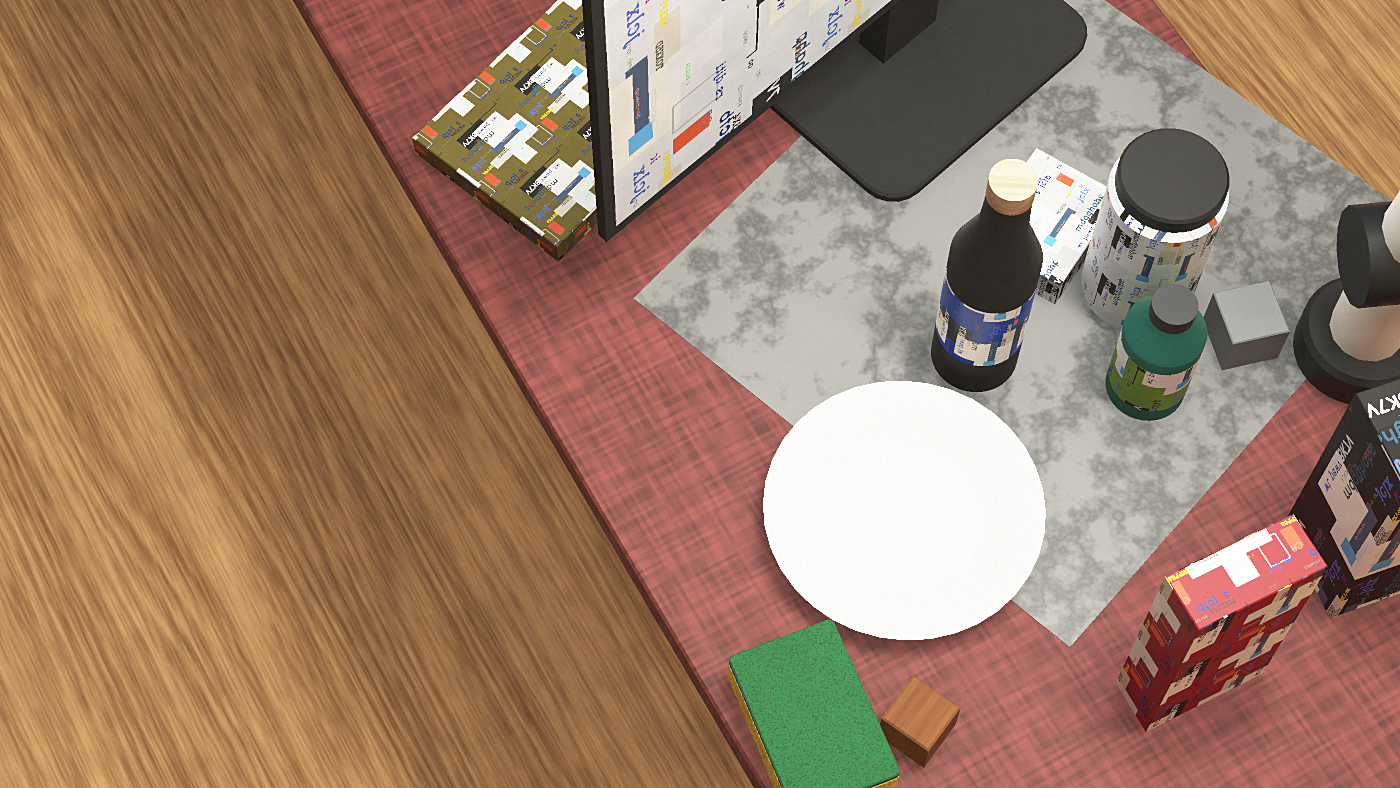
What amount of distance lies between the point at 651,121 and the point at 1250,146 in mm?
486

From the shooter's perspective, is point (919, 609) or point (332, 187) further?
point (332, 187)

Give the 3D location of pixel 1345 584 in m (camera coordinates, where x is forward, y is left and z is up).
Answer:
(1.564, -0.412, -0.122)

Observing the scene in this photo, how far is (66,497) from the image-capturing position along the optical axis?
238.6 centimetres

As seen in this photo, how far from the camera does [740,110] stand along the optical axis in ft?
5.338

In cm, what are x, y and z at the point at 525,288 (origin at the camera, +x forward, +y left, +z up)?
(171.6, 12.2, 7.4)

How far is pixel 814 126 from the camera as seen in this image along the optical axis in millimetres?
1762

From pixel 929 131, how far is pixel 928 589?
13.81 inches

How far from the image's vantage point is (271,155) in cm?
255.8

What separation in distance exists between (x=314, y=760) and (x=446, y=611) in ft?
0.614

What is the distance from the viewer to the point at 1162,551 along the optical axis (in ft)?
5.345

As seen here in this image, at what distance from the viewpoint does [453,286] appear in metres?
2.490

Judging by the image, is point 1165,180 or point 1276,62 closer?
point 1165,180

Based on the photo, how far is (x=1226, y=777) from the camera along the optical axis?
1.561 meters

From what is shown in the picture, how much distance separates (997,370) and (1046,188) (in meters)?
0.149

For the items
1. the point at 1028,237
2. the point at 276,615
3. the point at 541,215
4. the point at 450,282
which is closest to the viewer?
the point at 1028,237

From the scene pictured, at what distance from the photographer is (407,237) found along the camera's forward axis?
251.5cm
